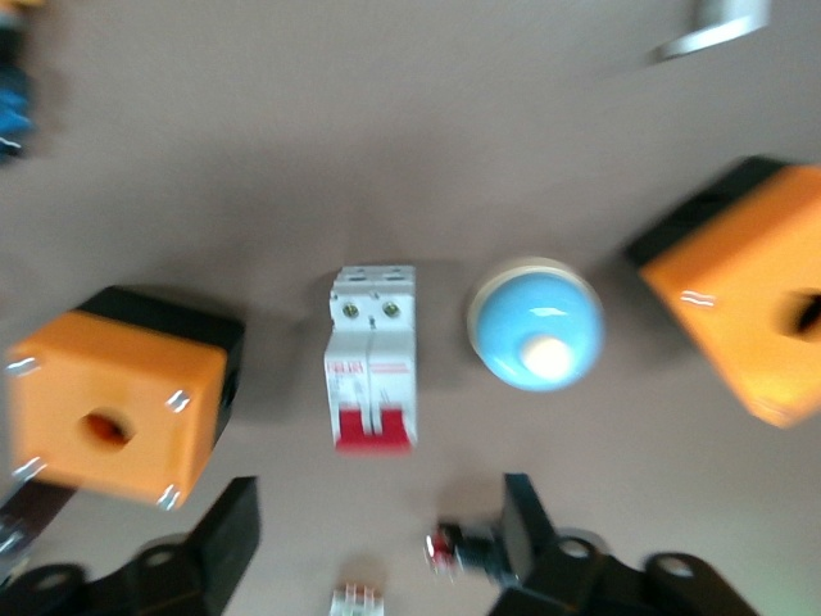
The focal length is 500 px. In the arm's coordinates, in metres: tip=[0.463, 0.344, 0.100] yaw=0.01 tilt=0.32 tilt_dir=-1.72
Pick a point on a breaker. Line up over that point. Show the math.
Breaker: pixel (373, 357)
Spot straight below the gripper: (392, 406)
Offset right in the image ~ -0.008 m
Offset up in the image ~ 0.021 m
Image right, in the arm's axes = (cos(yaw), sin(yaw)) = (cos(0.01), sin(0.01)) = (1.000, 0.010)
Image up, in the arm's axes = (-sin(yaw), cos(yaw)) = (-0.010, 1.000)
Move = offset right * image right + offset up * image up = -0.008 * (1.000, 0.010) + 0.021 * (-0.010, 1.000) = (-0.008, 0.021) m
New position = tip + move = (0.463, 0.344) + (-0.008, 0.021) = (0.455, 0.365) m
Length of the move = sqrt((-0.008)**2 + 0.021**2) = 0.022 m
Already lined up (within 0.02 m)? 0.022 >= 0.02, so no
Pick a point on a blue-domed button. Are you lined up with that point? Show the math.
Blue-domed button: pixel (535, 324)
Spot straight below the gripper: (392, 406)
Offset right in the image ~ 0.061 m
Offset up in the image ~ 0.024 m
Image right, in the arm's axes = (cos(yaw), sin(yaw)) = (cos(0.01), sin(0.01)) = (1.000, 0.010)
Image up, in the arm's axes = (-sin(yaw), cos(yaw)) = (-0.010, 1.000)
Move = offset right * image right + offset up * image up = 0.061 * (1.000, 0.010) + 0.024 * (-0.010, 1.000) = (0.061, 0.025) m
New position = tip + move = (0.463, 0.344) + (0.061, 0.025) = (0.524, 0.369) m
Length of the move = sqrt(0.061**2 + 0.025**2) = 0.066 m
Lined up (within 0.02 m)? 0.066 >= 0.02, so no
